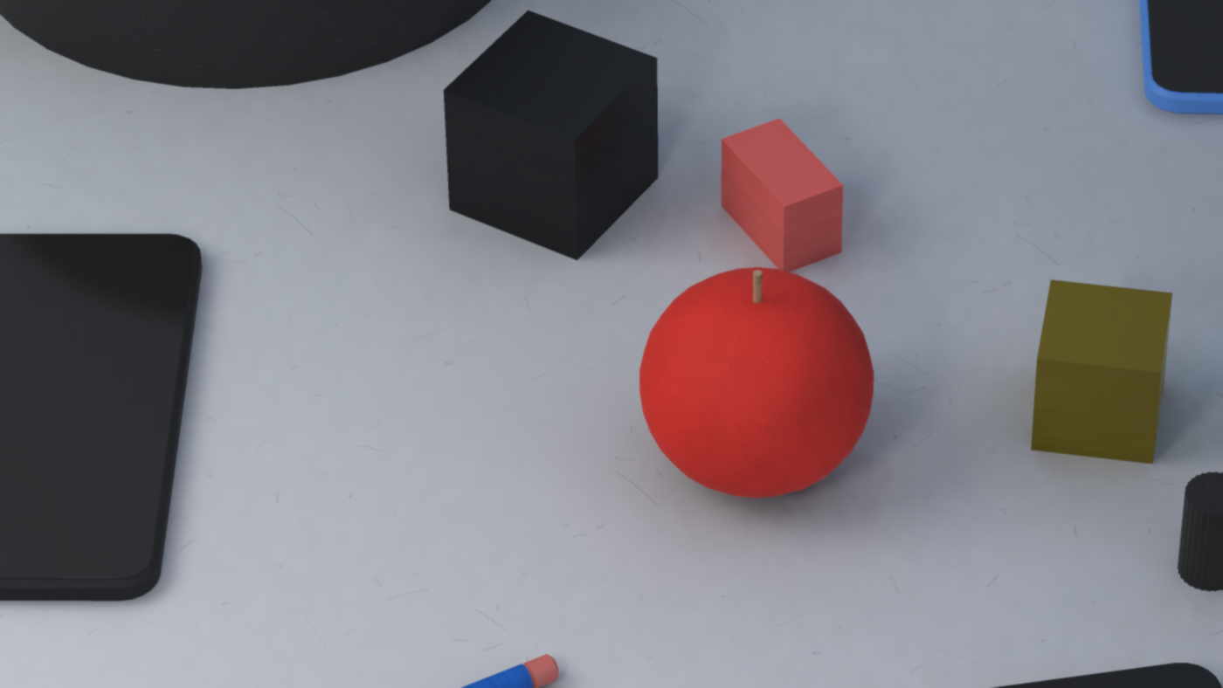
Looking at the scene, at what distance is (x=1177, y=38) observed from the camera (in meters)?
1.408

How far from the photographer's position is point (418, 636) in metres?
1.221

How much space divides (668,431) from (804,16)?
9.56 inches

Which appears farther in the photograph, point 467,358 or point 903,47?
point 903,47

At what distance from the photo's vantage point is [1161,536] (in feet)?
4.090

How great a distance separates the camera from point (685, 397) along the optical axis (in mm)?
1227

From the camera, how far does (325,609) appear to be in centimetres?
122.9

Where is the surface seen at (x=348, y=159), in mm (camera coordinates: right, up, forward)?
(-83, 58, 1381)

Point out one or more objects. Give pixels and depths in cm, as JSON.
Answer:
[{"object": "block", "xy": [1101, 371], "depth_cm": 125.0}]

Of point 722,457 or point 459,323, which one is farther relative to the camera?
point 459,323

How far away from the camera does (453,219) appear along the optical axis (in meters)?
1.358

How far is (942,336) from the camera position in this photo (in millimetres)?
1313

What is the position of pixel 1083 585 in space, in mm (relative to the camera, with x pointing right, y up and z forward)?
(132, -68, 1232)

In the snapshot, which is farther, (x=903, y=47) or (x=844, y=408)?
(x=903, y=47)

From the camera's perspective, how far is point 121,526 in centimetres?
124.4

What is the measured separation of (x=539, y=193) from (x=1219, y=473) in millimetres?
236

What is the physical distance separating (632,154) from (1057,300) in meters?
0.153

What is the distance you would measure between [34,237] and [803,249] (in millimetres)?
235
